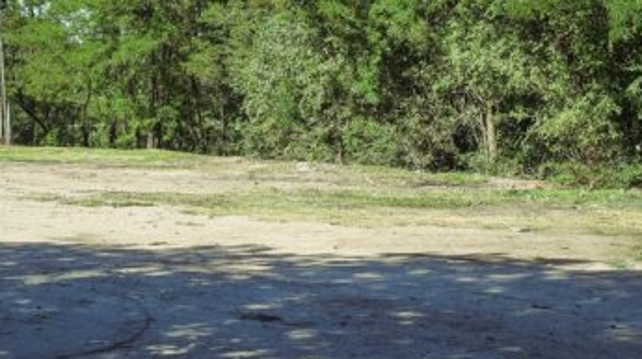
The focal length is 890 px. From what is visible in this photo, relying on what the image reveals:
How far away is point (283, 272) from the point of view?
299 inches

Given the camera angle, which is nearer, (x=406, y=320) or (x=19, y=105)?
(x=406, y=320)

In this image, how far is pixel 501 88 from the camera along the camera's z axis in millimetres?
20483

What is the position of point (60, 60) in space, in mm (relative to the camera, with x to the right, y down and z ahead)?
(-10372, -4760, 34290)

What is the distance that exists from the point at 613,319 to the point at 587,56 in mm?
12944

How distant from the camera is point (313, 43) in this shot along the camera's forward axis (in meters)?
25.5

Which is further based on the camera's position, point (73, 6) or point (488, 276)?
point (73, 6)

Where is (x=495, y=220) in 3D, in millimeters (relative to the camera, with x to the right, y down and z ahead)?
(2278, 540, 12167)

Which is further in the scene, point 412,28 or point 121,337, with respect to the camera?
point 412,28

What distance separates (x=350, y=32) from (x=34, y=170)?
9.25 meters

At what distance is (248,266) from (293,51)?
18848 mm

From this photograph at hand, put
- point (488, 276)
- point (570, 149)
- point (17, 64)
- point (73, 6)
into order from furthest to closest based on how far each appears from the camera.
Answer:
point (17, 64)
point (73, 6)
point (570, 149)
point (488, 276)

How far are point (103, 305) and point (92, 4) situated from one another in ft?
89.0

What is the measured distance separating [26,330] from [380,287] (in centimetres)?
288

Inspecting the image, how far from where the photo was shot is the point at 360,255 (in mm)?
8712

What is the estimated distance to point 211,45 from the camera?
32968mm

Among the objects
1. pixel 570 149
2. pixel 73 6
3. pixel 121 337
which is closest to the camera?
pixel 121 337

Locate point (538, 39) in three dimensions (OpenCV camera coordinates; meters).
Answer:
(4.42, -2.88, 19.04)

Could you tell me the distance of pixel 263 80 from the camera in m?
27.6

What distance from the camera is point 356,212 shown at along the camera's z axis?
12653 mm

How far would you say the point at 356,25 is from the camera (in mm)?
24106

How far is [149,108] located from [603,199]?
76.1 ft

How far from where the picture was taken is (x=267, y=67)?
90.0ft
